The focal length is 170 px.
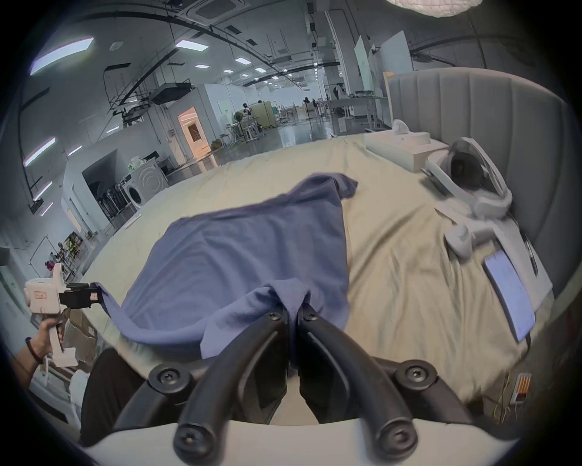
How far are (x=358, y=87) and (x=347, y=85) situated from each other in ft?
1.227

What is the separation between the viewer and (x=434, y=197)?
30.7 centimetres

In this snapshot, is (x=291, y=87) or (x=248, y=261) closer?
(x=248, y=261)

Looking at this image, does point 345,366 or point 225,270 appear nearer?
point 345,366

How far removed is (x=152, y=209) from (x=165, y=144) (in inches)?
283.80

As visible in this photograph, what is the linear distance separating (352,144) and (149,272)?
3.047 ft

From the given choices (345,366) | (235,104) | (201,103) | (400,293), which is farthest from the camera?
(235,104)

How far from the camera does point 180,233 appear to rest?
45.6 cm

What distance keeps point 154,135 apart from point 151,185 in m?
5.515

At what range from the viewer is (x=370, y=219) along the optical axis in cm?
31.2

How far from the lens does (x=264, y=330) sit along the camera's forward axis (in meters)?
0.075

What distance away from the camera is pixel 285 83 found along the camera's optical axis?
495.7 centimetres

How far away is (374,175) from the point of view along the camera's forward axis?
1.426ft

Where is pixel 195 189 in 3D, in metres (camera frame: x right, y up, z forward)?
(-0.497, 0.225, 0.789)

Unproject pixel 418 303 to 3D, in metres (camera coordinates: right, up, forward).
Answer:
(0.164, -0.091, 0.171)

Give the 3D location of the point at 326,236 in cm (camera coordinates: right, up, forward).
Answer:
(6.1, -0.6, 29.8)

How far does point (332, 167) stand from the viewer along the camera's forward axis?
1.766ft

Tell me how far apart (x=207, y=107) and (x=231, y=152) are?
2.977m

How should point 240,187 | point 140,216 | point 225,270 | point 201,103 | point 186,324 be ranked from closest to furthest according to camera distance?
1. point 186,324
2. point 225,270
3. point 240,187
4. point 140,216
5. point 201,103

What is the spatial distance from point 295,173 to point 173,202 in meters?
0.657

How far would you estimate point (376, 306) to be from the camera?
19.1 cm

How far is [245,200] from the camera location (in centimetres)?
50.3

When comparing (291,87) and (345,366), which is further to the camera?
(291,87)
